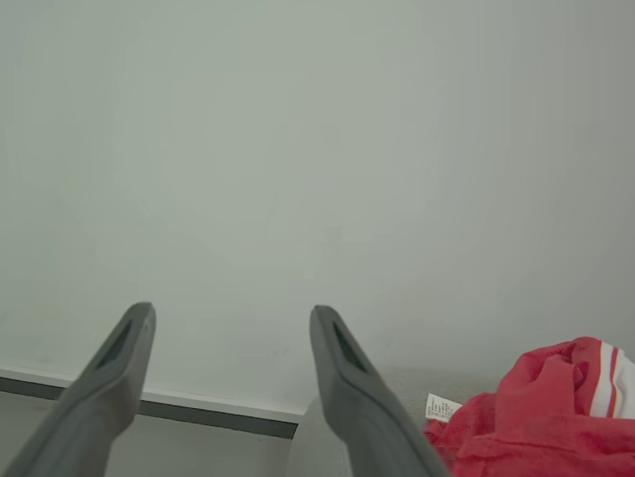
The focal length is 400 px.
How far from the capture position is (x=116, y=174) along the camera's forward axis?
0.64 m

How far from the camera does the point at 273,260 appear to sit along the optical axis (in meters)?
0.69

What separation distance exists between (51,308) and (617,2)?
1.02 meters

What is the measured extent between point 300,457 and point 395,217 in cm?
40.3

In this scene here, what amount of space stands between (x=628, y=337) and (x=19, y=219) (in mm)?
1100

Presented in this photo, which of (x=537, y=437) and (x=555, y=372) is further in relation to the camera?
(x=555, y=372)

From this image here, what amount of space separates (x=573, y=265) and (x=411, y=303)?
0.26m

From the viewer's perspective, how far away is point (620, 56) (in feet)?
2.08

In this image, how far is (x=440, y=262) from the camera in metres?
0.71

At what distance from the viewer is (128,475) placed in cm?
61.8

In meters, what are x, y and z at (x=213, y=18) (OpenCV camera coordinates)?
(-0.153, -0.319, 0.594)

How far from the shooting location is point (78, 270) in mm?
678

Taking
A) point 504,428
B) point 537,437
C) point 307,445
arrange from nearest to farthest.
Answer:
point 537,437 → point 504,428 → point 307,445

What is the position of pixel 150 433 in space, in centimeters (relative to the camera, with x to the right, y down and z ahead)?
(-33.8, 39.8, 72.2)

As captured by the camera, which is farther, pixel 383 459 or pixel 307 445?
pixel 307 445

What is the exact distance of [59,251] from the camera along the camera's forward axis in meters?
0.67

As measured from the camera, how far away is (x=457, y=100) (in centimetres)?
64.2

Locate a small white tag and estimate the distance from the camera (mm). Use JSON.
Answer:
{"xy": [439, 406], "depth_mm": 367}
